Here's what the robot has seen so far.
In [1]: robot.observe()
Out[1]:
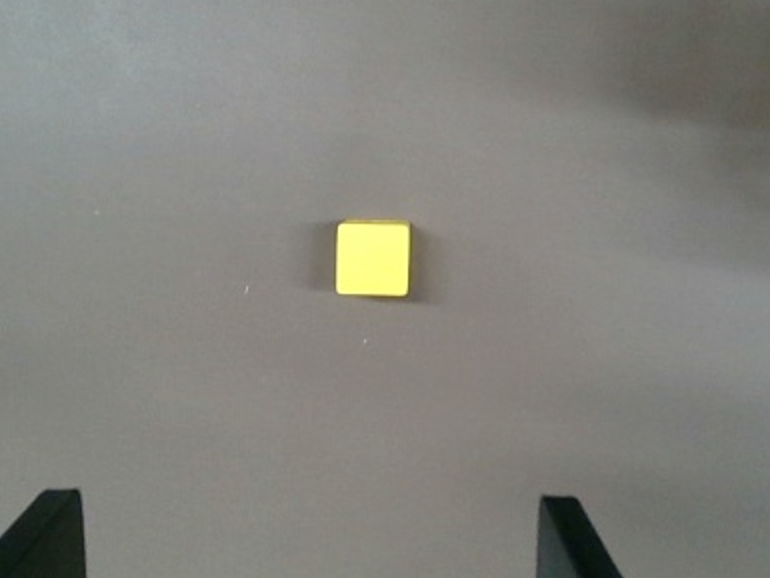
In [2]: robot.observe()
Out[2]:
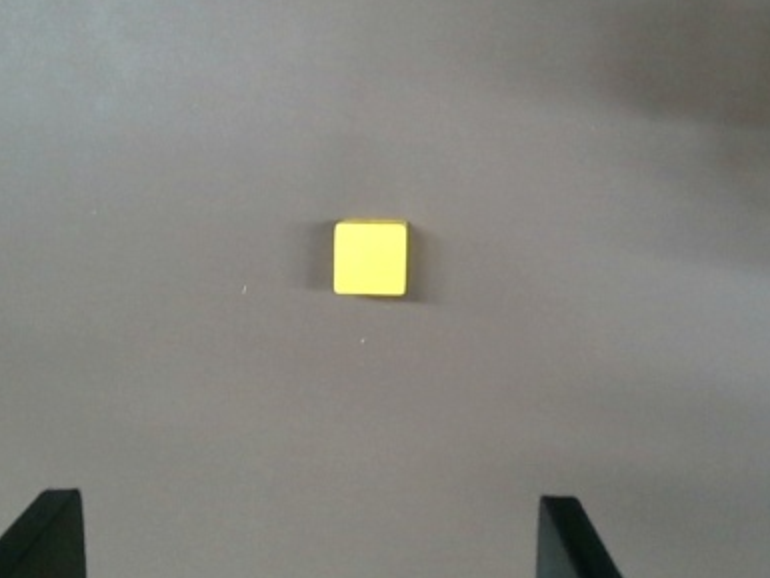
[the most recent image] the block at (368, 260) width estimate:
5 centimetres
